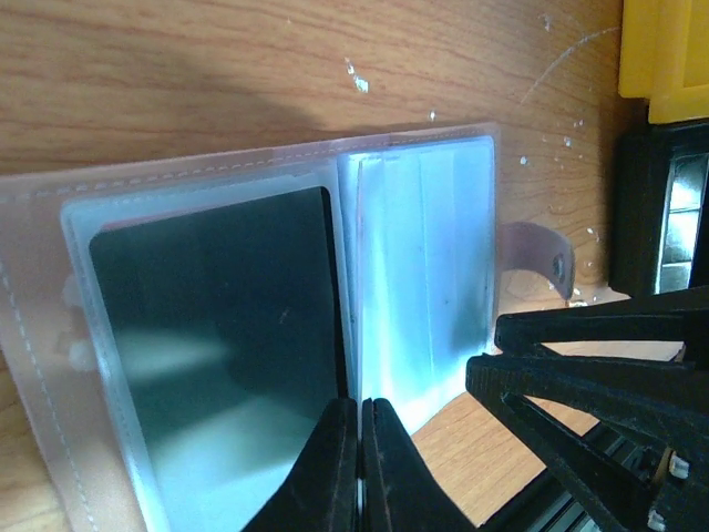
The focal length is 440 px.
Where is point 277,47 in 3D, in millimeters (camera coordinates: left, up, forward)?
(18, 53, 103)

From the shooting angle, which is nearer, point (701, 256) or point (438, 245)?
point (438, 245)

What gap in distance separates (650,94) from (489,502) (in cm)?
22.2

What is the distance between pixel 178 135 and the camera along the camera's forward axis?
3.64 inches

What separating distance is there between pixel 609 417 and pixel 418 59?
0.380 feet

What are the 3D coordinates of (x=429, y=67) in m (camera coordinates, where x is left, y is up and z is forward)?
(-0.025, 0.064, 0.137)

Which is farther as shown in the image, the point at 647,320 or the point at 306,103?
the point at 647,320

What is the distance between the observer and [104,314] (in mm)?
86

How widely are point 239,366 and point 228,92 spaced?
2.53 inches

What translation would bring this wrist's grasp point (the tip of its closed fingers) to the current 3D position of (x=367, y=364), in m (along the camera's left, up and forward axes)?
(-0.004, 0.006, 0.036)

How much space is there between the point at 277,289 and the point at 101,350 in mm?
40

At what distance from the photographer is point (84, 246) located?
83 millimetres

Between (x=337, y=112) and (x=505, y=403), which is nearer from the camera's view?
(x=337, y=112)

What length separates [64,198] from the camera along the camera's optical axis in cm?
8.0

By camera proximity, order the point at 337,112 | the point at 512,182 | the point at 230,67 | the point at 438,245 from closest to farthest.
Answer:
the point at 230,67
the point at 337,112
the point at 438,245
the point at 512,182

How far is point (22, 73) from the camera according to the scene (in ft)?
0.243

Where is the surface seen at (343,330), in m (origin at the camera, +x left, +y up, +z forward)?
(0.002, -0.018, 0.124)

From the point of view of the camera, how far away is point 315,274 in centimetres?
11.5

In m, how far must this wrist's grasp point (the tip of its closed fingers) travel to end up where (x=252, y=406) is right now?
0.031

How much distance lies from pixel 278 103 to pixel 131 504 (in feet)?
0.327

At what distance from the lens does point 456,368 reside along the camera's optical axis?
0.534 feet

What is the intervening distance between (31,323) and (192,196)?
38 millimetres

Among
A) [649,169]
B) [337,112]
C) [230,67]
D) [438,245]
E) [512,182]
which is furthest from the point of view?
[649,169]

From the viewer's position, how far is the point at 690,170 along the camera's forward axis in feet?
0.685

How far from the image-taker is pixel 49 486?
0.291ft

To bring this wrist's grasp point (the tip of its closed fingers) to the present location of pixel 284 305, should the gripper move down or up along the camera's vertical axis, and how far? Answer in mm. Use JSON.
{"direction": "up", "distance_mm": 25}

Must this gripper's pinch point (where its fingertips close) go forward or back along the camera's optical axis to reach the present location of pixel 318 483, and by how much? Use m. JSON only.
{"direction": "back", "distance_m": 0.035}
